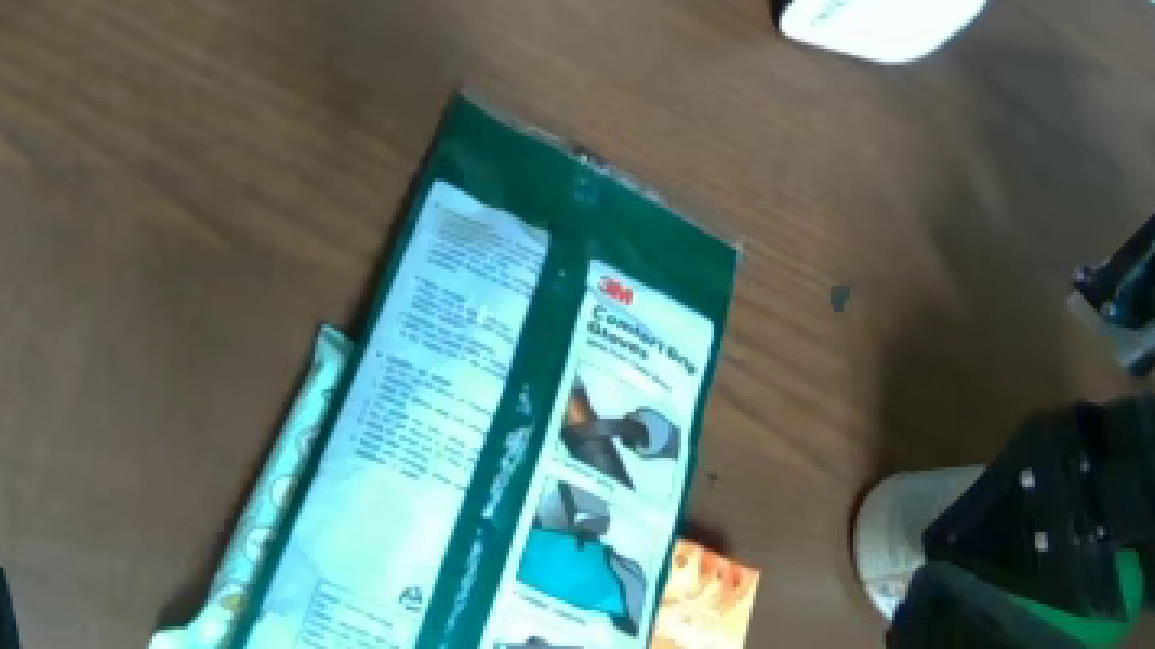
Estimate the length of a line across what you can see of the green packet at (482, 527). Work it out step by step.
Physical size ≈ 12.8 cm
Opposite edges: (317, 462), (655, 596)
Apparent size = √((655 - 317)² + (596 - 462)²) = 364 px
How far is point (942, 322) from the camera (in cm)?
50.0
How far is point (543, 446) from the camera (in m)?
0.37
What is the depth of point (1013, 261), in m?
0.53
